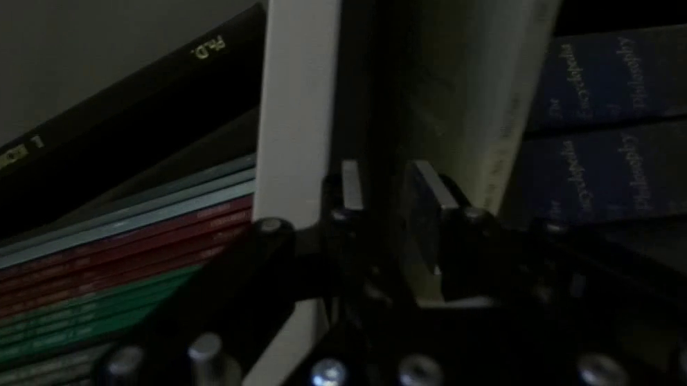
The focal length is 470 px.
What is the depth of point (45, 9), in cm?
46.5
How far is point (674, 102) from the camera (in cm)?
22.8
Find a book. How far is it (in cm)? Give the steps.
Location: (631, 75)
Edge pixels: (630, 30), (640, 120)
Apparent span = √((640 - 630)² + (120 - 30)²) = 91 px
Actual span ≈ 4.5 cm
Depth = focal length × actual span / apparent span = 470 × 4.5 / 91 = 23.2 cm
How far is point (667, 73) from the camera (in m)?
0.230
